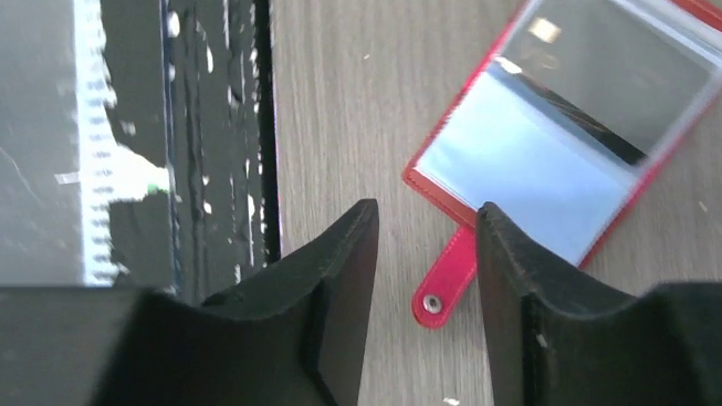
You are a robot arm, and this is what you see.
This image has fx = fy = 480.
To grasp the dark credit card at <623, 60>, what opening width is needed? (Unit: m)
0.06 m
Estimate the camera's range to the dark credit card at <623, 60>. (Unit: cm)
22 cm
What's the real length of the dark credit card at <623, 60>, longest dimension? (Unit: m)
0.08 m
